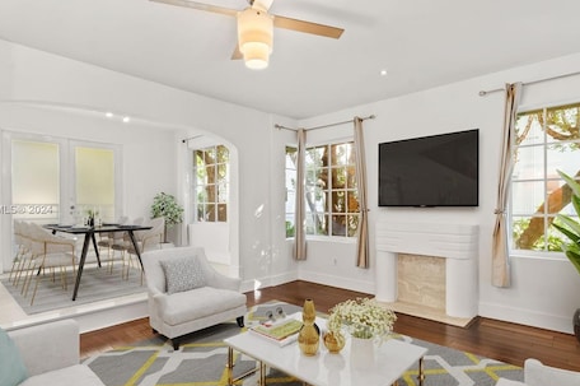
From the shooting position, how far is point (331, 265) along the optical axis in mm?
5259

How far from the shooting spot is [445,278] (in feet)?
12.8

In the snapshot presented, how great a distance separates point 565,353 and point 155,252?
3.85 meters

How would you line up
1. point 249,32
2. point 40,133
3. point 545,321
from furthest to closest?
point 40,133 → point 545,321 → point 249,32

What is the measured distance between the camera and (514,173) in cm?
372

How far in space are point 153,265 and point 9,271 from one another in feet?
13.9

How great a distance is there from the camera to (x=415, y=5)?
248 centimetres

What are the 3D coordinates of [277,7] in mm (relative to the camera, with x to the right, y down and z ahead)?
(-83, -1318, 2499)

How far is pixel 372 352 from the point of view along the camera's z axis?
193 cm

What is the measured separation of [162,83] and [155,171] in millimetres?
4030

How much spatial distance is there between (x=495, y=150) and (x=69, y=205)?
284 inches

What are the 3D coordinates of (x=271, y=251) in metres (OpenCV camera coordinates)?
(-0.29, 0.94, 5.32)

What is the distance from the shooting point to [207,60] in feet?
11.2

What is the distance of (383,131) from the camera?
15.5 ft

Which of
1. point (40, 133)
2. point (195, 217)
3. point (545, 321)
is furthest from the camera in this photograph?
point (195, 217)

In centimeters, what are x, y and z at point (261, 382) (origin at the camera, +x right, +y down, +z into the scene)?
(-18, 124, 215)

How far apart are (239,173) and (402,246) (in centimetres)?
245

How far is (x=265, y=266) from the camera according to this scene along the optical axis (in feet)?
17.1

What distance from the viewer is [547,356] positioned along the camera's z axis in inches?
110

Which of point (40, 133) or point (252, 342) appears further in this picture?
point (40, 133)

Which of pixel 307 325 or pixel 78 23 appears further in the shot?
pixel 78 23

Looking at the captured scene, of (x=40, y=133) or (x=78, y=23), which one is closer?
(x=78, y=23)

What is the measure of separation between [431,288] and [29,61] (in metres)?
4.78
